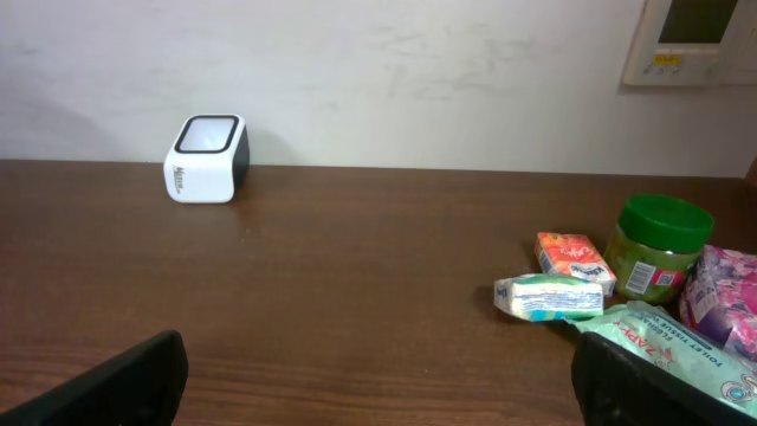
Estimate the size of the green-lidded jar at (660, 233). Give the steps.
Physical size ≈ 9.9 cm
Edges: (628, 297), (678, 199)
Size in pixels = √((678 − 628)² + (297 − 199)²) = 110 px
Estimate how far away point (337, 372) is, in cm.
28.8
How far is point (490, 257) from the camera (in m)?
0.417
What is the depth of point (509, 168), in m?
0.620
